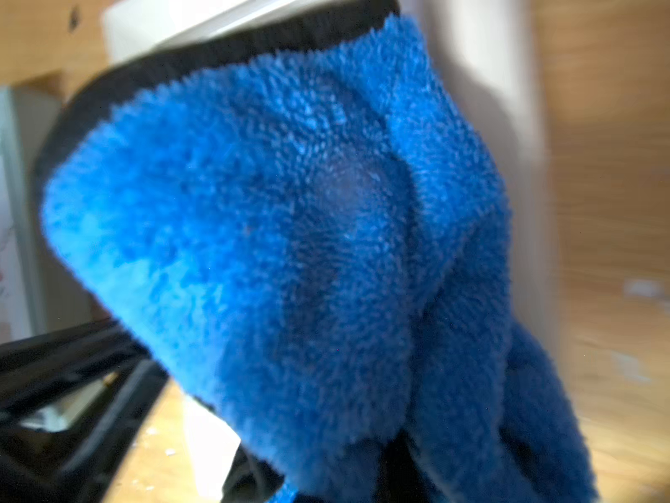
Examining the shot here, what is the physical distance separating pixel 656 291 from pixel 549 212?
0.039 meters

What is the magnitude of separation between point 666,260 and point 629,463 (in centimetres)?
6.5

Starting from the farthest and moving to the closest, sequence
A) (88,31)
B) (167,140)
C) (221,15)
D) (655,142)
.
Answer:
(88,31), (221,15), (655,142), (167,140)

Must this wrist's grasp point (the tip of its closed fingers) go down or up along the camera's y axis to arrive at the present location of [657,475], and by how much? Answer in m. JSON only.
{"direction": "down", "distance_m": 0.019}

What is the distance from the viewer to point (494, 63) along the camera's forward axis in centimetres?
9.0

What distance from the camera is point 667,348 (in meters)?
0.086

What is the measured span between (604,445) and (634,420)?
0.013 metres

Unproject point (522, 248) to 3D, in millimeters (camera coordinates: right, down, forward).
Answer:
(65, -1, 95)

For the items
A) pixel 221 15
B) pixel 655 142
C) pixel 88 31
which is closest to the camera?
pixel 655 142

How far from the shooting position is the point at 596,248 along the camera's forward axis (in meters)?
0.089

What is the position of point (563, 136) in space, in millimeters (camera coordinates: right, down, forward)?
(74, -35, 88)

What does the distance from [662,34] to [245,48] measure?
4.65 inches

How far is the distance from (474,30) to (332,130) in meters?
0.068

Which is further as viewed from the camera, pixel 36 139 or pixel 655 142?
pixel 36 139

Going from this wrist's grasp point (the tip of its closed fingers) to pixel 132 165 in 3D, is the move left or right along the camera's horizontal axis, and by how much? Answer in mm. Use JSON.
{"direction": "left", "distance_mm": 39}

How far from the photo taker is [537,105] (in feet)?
0.292

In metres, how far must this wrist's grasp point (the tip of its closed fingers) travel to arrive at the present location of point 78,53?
0.201

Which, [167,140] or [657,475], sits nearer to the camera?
[167,140]

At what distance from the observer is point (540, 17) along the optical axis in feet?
0.284

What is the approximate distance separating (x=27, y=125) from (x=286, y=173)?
0.175m

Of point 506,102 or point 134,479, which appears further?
point 134,479

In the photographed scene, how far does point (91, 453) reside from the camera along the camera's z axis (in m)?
0.093

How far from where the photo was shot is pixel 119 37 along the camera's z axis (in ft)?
0.445

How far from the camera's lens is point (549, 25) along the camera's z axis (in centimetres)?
8.6

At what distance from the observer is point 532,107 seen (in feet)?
0.294

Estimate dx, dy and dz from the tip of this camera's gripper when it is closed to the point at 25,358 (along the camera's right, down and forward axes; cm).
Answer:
(-10.7, -1.7, 0.2)

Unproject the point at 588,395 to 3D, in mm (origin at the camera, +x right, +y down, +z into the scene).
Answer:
(87, 46, 94)
